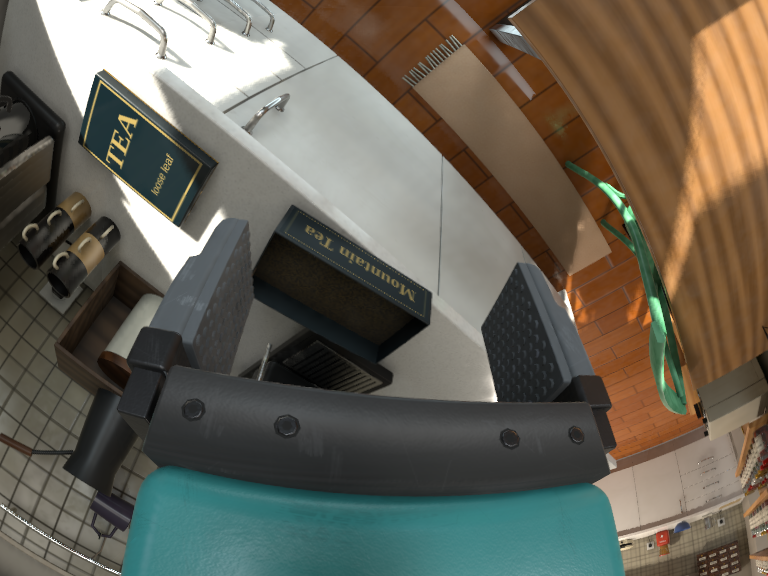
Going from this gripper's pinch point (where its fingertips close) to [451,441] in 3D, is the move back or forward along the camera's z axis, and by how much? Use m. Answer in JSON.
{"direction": "back", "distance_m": 0.069}

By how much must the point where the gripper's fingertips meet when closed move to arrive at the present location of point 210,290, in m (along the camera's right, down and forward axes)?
(-0.044, 0.004, -0.045)

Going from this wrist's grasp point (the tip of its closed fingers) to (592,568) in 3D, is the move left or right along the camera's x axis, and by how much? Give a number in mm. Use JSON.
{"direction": "right", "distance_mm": 40}

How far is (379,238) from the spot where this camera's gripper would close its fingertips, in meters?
0.46

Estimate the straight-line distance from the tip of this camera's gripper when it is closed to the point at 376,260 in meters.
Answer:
0.35

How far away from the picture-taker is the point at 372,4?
91.8cm

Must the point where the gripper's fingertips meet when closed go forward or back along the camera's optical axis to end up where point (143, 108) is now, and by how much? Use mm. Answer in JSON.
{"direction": "forward", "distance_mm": 216}

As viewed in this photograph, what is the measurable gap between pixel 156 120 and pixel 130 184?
0.409ft

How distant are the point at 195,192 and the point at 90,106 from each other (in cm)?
22.0

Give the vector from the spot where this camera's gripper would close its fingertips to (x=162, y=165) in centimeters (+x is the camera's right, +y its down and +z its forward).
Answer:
(-29.5, -16.1, 26.7)

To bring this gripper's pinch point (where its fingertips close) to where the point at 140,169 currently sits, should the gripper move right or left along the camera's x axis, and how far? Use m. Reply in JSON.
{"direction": "left", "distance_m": 0.341}

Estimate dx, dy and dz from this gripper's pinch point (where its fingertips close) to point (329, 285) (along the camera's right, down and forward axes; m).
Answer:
(-0.074, -0.001, 0.363)

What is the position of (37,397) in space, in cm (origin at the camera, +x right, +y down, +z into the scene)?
(-71.1, 22.5, 46.6)

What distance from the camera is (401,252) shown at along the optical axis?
2.020 ft

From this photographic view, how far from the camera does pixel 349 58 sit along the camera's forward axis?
3.479ft

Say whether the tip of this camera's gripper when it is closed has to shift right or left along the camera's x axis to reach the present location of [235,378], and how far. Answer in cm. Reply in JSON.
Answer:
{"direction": "left", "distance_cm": 2.7}

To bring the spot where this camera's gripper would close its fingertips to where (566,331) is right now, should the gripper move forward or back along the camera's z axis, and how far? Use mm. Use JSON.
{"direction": "back", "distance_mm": 30}

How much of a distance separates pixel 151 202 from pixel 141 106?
0.15m

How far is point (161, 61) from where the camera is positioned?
39.5 cm

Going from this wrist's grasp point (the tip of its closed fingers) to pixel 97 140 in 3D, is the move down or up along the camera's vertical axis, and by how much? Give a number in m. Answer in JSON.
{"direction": "up", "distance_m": 0.212}
